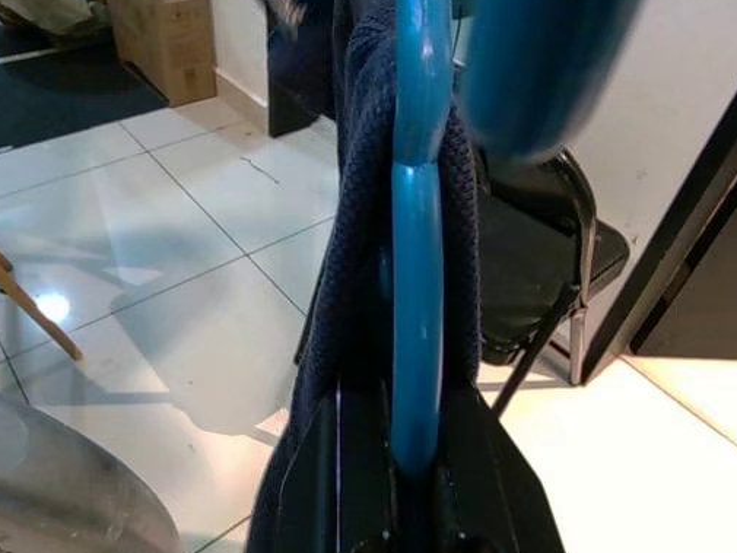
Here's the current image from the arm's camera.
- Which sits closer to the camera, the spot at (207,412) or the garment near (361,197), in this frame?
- The garment near (361,197)
